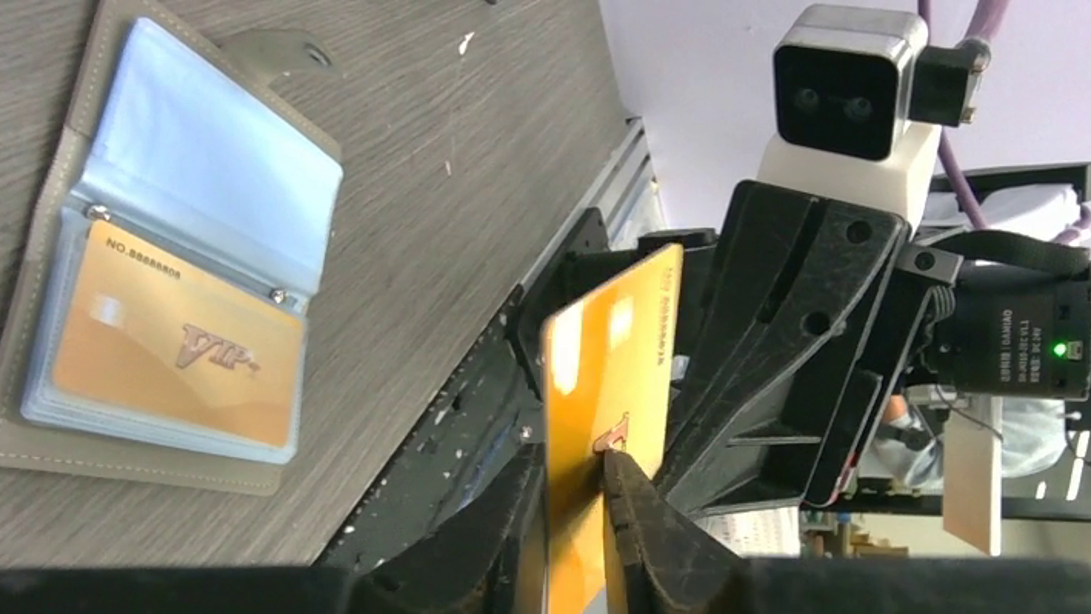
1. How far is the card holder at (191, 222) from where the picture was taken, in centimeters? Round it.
23 cm.
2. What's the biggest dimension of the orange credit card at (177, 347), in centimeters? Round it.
8 cm.
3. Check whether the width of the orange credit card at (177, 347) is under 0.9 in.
No.
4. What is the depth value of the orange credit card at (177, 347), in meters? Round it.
0.22 m.
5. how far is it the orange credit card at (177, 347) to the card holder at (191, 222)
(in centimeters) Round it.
5 cm.
